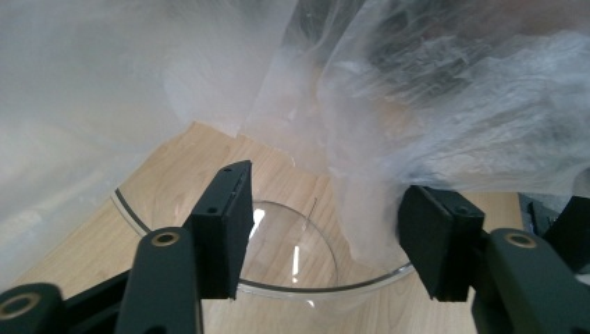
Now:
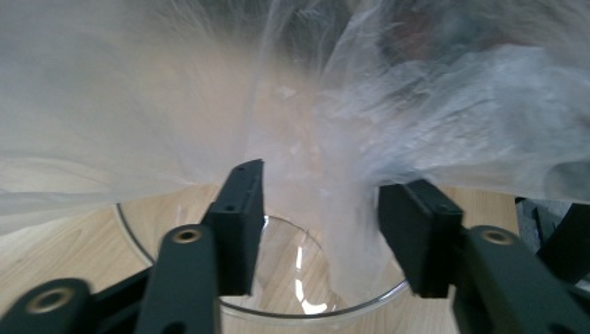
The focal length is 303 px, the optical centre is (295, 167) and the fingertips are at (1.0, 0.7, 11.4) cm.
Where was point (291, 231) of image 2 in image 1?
[292, 218]
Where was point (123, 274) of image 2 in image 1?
[116, 262]
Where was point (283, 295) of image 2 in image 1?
[283, 283]
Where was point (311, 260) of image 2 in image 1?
[312, 248]
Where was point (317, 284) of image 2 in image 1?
[319, 272]
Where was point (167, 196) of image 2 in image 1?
[165, 179]
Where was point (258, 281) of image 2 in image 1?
[256, 269]
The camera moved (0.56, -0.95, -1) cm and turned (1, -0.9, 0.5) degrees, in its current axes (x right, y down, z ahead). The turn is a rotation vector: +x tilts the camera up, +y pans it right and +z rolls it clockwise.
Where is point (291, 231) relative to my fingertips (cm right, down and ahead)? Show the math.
Match in image 1: (292, 218)
Lens distortion: small
Without the rotation = (292, 218) rotated by (-1, 0.9, -0.5) degrees = (297, 223)
Parallax in y = 223 − 231 = -8 px, too small to triangulate
Depth ≈ 31.2 cm
Right of the camera = (x − centre x) × depth ÷ focal length = (291 − 295) × 31.2 ÷ 303 = -0.4 cm
Down from the camera = (y − centre y) × depth ÷ focal length = (231 − 167) × 31.2 ÷ 303 = 6.6 cm
From the fingertips = (right, down, depth) − fingertips = (-0.4, 6.6, 31.2) − (1.0, 0.7, 11.4) = (-1.4, 5.9, 19.8) cm
Between the fingers? no
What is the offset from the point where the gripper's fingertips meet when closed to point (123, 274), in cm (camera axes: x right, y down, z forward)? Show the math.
Match in image 1: (116, 262)
Lens distortion: small
Without the rotation = (116, 262) rotated by (-1, 0.9, -0.5) degrees = (122, 268)
Parallax in y = 268 − 274 = -6 px, too small to triangulate
Depth ≈ 25.3 cm
Right of the camera ≈ -14.5 cm
Down from the camera ≈ 9.1 cm
From the fingertips = (right, down, depth) − fingertips = (-14.5, 9.1, 25.3) − (1.0, 0.7, 11.4) = (-15.5, 8.4, 13.9) cm
Between the fingers? no
